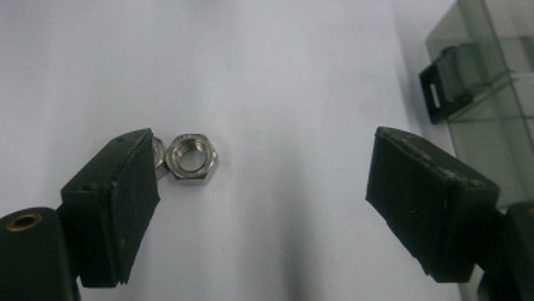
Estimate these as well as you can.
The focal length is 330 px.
Query: Depth to the steel nut near (188, 143), please.
Result: 0.146 m
Query: For a two-finger grasp, how wide is the steel nut near (188, 143)?
Result: 0.022 m
